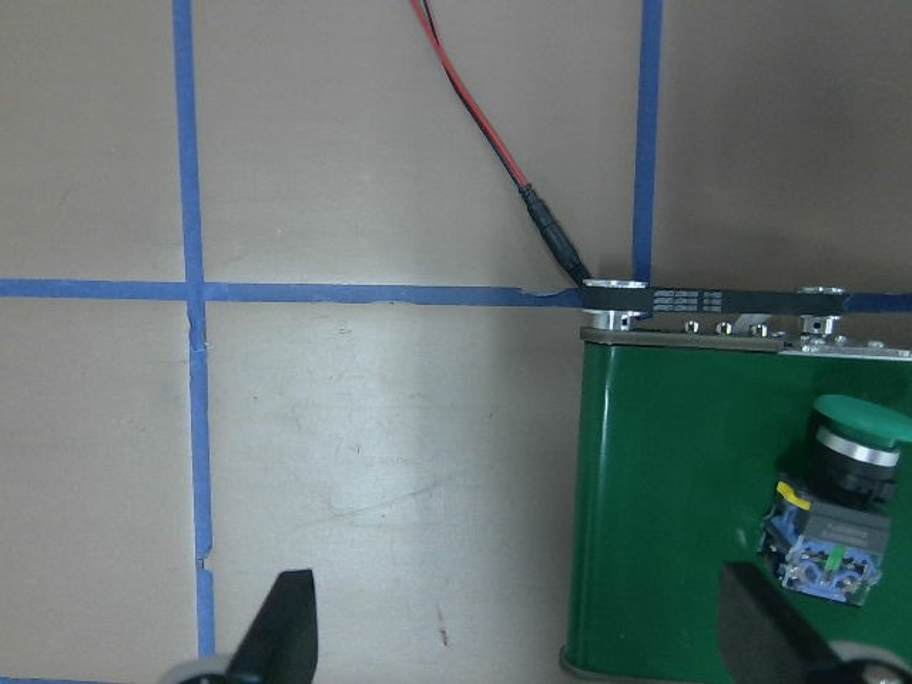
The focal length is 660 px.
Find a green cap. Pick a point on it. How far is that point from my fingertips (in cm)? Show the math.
Where the fingertips would meet: pixel (511, 581), depth ~ 16.0 cm
Green cap: pixel (875, 426), depth ~ 27.5 cm
Ahead = object depth - fingertip depth = 27.5 - 16.0 = 11.5 cm
Right of the fingertips ~ 16.1 cm
Down from the fingertips ~ -2.3 cm
Total distance = sqrt(ahead**2 + right**2 + down**2) = sqrt(11.5**2 + 16.1**2 + (-2.3)**2) = 19.9 cm
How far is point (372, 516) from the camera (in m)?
0.370
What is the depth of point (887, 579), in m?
0.286
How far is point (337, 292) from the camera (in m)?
0.355
